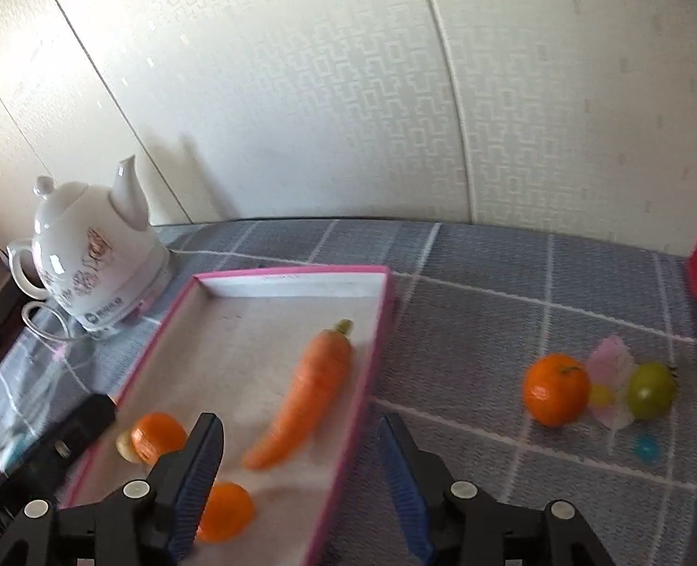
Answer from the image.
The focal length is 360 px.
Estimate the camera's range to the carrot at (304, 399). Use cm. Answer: 19.7 centimetres.
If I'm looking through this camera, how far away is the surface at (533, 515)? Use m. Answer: 0.066 metres.
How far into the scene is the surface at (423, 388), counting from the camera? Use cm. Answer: 20.8 centimetres.
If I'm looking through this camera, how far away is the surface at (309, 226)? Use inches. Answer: 14.5 inches.
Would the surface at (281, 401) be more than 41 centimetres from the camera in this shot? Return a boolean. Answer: False
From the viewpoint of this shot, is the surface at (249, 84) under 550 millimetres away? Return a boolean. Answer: True
